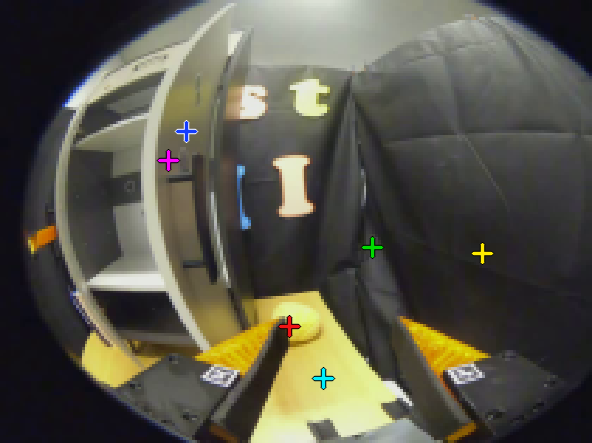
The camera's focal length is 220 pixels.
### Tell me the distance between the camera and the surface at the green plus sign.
0.897 m

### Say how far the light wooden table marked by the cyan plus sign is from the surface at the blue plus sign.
0.656 m

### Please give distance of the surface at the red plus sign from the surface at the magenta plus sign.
0.585 m

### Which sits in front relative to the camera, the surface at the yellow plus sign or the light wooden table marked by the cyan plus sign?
The surface at the yellow plus sign

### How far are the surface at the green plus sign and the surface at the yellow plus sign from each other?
0.547 m

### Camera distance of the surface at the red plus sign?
0.565 m

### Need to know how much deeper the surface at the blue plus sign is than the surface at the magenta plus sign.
0.039 m

